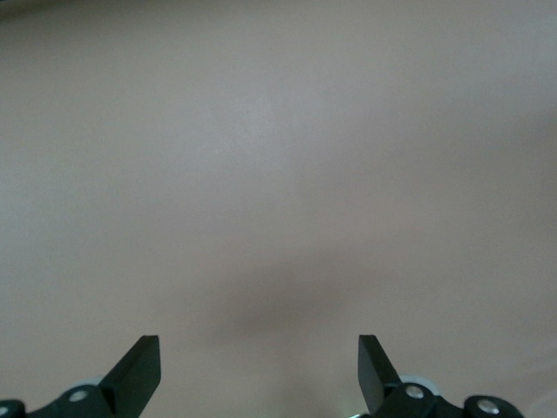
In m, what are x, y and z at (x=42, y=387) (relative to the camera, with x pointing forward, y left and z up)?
(0.656, 0.468, -0.343)

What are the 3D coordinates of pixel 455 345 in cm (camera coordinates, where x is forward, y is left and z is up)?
(65.9, -34.3, -26.1)

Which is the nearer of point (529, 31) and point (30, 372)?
point (529, 31)

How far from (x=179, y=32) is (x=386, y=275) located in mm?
585

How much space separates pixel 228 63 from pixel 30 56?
1.163 ft

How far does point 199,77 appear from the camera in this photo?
59.9 cm

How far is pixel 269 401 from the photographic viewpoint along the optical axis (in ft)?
2.17

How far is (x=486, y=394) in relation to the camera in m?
0.67

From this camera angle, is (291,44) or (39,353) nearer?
(291,44)

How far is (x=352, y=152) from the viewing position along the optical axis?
61.9 centimetres

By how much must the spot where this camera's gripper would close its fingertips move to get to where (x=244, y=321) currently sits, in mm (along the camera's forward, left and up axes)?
(489, 61, -149)

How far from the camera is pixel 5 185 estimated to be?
0.61 metres

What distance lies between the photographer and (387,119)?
613mm

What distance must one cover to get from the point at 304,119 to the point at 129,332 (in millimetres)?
524

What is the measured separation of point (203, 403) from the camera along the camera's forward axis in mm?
663

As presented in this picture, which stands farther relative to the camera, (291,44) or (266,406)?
(266,406)

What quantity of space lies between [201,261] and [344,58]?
454 millimetres

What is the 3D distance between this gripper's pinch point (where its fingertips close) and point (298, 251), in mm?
478

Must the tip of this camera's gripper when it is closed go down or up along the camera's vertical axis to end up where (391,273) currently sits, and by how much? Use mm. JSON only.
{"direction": "down", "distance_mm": 53}

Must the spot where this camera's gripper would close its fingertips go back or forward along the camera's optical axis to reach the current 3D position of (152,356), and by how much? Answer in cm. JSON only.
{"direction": "back", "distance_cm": 2.1}

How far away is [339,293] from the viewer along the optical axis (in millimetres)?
648

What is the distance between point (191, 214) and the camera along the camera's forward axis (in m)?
0.63

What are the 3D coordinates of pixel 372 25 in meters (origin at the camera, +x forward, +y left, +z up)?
(0.593, -0.161, 0.331)

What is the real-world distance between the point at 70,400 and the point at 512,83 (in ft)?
2.47

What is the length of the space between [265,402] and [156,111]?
594mm
